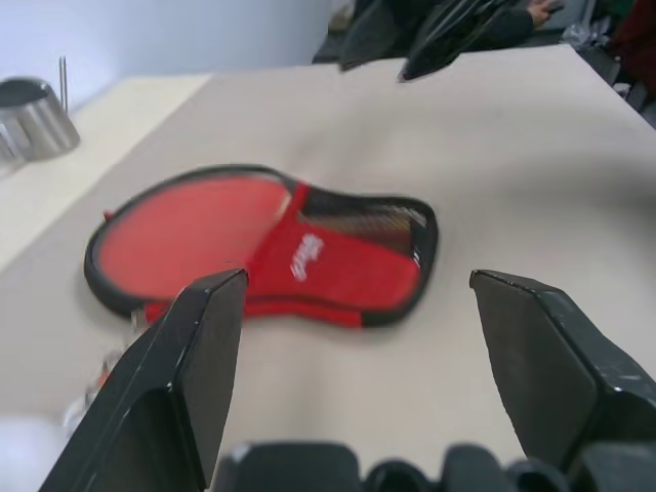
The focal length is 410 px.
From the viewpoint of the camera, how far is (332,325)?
0.262 m

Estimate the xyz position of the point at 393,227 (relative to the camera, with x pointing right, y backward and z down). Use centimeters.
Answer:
(5.0, -31.2, -1.7)

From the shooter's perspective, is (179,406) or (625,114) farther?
(625,114)

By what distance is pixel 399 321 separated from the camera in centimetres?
25.5

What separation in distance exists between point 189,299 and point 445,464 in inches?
1.99

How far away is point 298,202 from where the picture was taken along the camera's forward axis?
34.6cm

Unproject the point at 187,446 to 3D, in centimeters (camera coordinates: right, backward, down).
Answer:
(-2.2, -6.2, 3.1)

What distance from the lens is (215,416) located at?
7.2 centimetres

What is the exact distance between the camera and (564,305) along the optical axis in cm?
7.3

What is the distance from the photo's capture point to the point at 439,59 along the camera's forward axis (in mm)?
188

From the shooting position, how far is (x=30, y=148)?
1.998ft

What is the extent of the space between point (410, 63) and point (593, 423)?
0.170 metres

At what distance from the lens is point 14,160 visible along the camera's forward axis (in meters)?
0.613

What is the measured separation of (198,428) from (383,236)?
0.832 ft

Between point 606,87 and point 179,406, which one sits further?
point 606,87

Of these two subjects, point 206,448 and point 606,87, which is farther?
point 606,87

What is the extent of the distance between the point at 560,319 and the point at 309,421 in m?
0.173

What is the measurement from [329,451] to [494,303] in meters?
0.055

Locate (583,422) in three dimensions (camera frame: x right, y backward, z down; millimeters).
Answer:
(39, -61, 27)

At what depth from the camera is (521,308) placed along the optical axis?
0.080 m

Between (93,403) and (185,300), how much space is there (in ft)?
0.073
